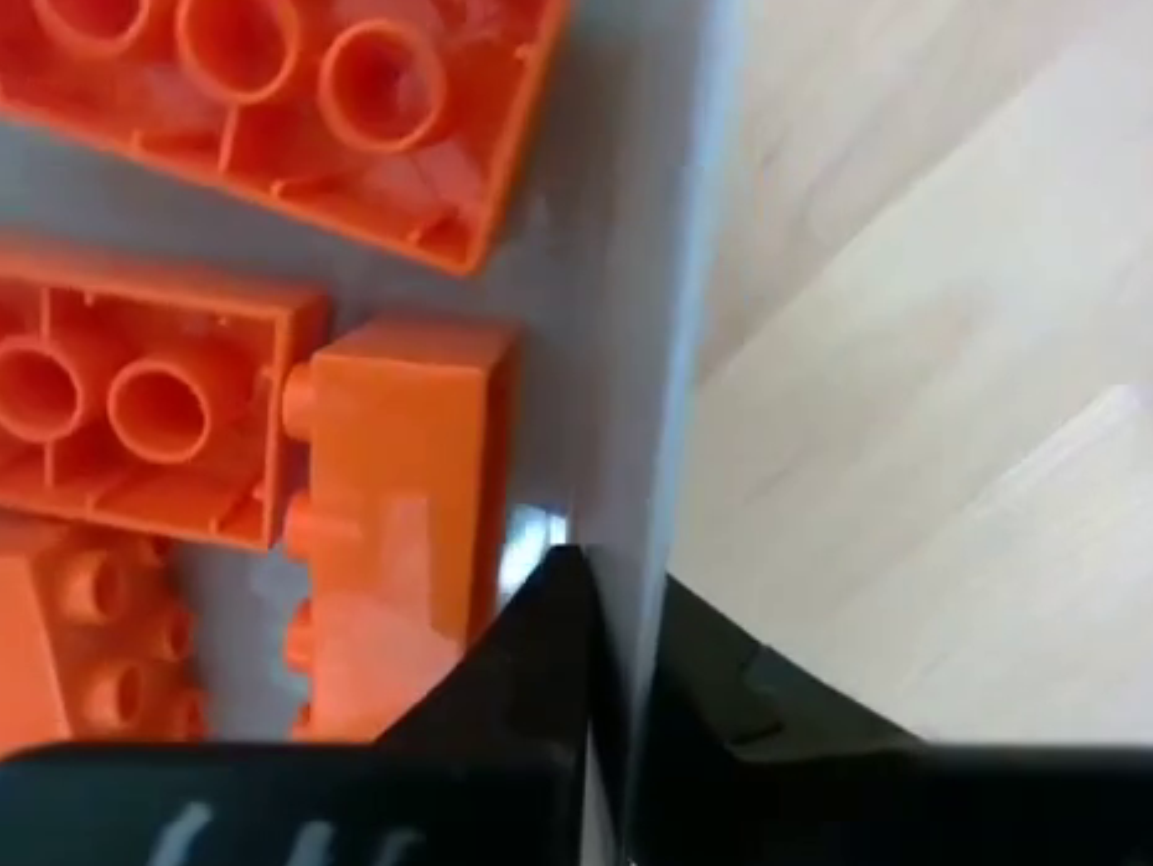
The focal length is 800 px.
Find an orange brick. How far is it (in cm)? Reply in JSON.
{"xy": [40, 611], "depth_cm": 10.5}
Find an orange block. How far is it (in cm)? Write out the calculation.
Pixel: (6, 373)
Endpoints: (0, 504), (40, 249)
Apparent span = sqrt((40 - 0)**2 + (504 - 249)**2) = 258 px
Actual span ~ 3.4 cm
Depth = focal length * actual span / apparent span = 800 * 3.4 / 258 = 10.5 cm
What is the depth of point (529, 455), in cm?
12.0
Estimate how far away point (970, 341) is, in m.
0.126
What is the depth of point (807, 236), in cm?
12.0
